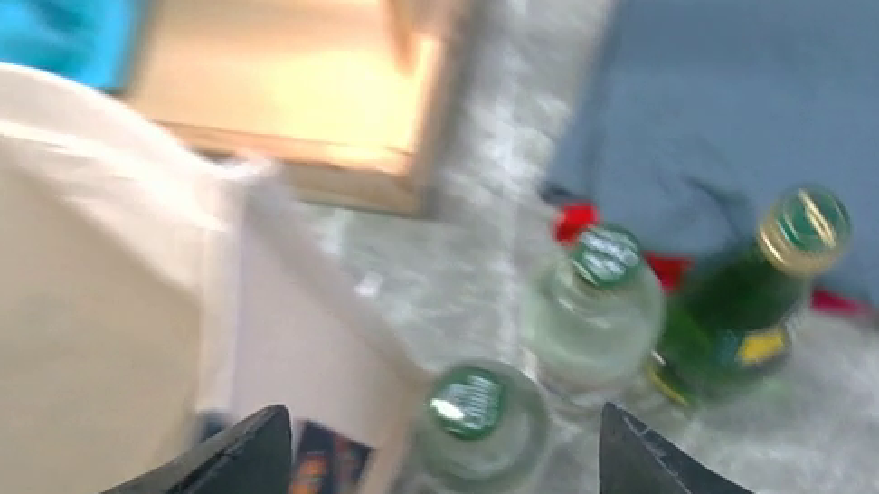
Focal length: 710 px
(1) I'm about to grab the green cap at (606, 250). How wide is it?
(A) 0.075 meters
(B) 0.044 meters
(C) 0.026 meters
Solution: (C) 0.026 meters
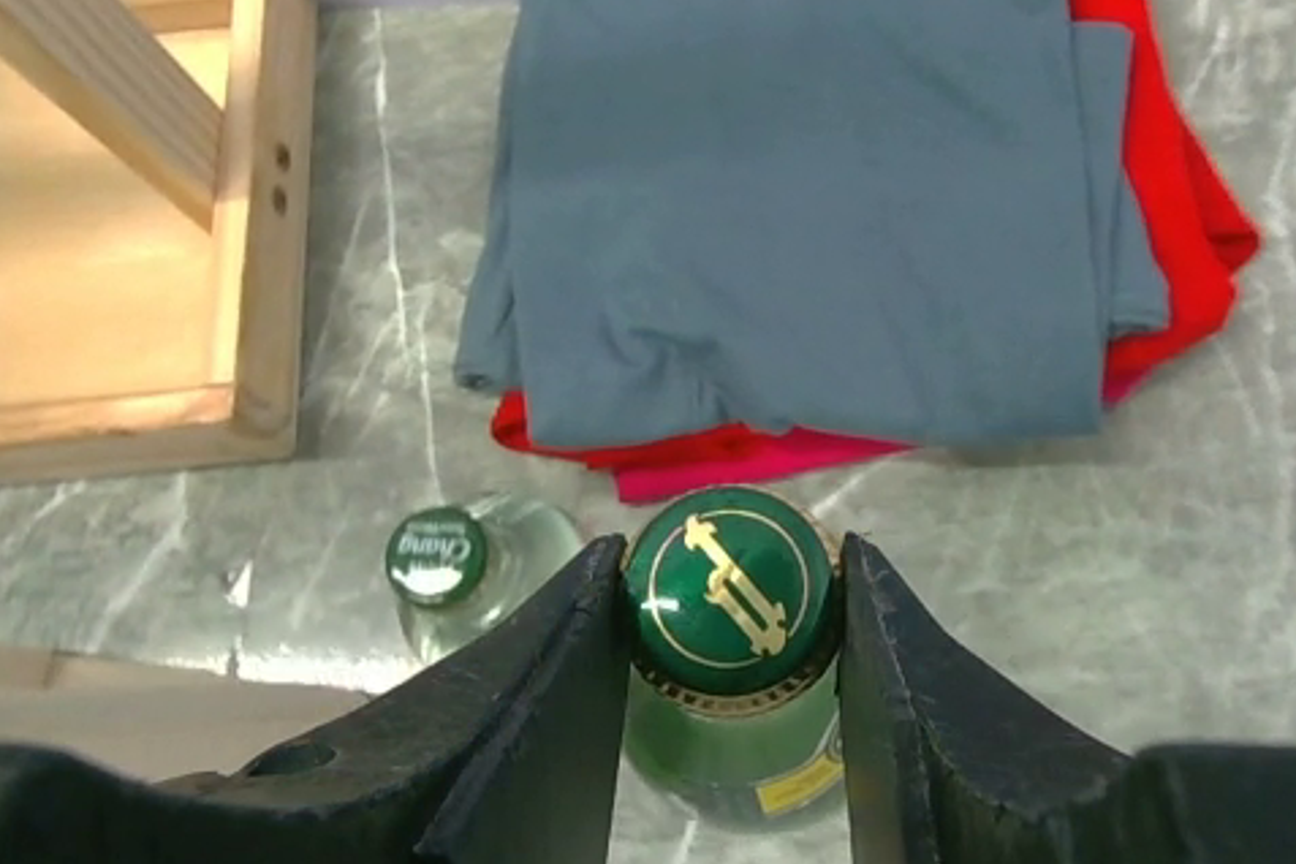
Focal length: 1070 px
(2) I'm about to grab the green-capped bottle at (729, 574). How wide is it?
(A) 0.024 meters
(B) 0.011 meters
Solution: (A) 0.024 meters
